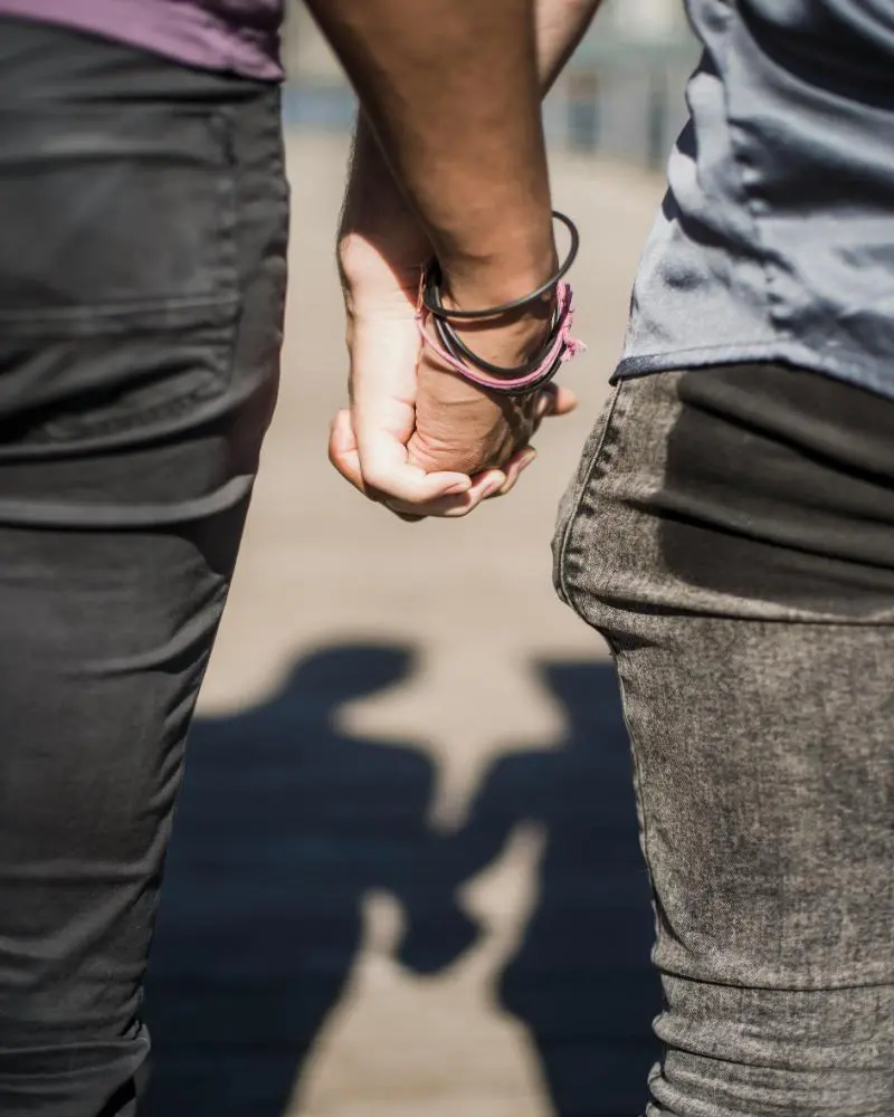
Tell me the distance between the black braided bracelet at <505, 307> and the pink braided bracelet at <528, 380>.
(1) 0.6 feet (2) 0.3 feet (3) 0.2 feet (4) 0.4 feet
(3) 0.2 feet
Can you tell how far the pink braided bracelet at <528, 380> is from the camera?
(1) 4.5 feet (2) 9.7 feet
(1) 4.5 feet
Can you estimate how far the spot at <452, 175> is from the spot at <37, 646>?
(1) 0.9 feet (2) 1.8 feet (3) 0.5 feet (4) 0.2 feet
(1) 0.9 feet
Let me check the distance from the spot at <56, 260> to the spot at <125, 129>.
0.2 feet
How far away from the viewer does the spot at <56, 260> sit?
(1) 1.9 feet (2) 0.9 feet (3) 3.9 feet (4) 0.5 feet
(3) 3.9 feet
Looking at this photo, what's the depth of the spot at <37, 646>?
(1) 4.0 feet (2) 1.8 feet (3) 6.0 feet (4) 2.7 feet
(1) 4.0 feet
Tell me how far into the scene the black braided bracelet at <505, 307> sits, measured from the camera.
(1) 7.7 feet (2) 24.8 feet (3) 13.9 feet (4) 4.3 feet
(4) 4.3 feet
